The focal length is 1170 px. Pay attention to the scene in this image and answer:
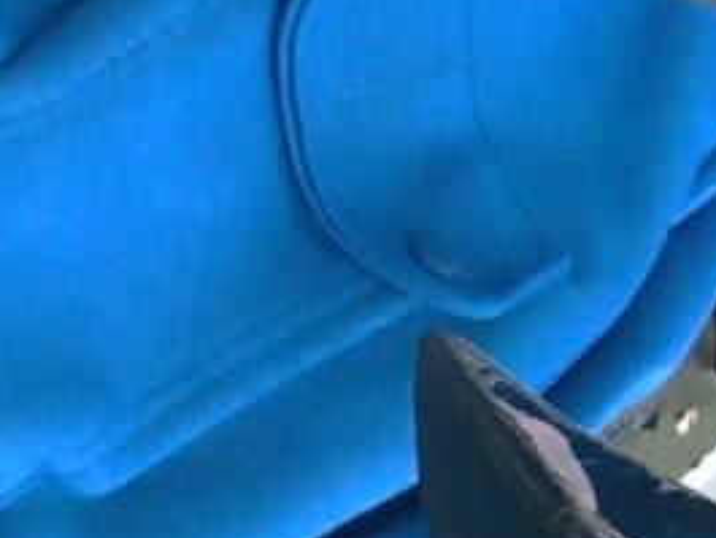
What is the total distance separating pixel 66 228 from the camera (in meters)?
0.263

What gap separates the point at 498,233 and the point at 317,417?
0.243 ft

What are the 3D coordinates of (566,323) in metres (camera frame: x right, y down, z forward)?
(0.058, 0.015, 0.343)

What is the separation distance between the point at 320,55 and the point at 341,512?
0.381ft

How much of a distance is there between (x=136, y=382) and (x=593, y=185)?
0.151 meters

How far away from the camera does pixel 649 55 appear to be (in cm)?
36.5

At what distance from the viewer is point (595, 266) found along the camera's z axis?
350 millimetres

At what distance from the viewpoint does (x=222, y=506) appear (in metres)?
0.284

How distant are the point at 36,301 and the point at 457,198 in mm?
123

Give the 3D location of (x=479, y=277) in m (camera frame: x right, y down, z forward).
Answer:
(0.031, 0.002, 0.322)

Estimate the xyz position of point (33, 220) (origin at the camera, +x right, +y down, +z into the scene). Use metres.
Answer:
(-0.073, -0.011, 0.256)

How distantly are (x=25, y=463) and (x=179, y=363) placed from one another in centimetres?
4.7

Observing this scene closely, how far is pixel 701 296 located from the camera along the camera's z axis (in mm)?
390

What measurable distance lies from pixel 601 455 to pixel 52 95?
146mm

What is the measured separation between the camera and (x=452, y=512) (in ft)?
0.423

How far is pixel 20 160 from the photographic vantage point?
0.824 feet

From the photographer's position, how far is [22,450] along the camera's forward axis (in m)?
0.257

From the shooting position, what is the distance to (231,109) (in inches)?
11.31
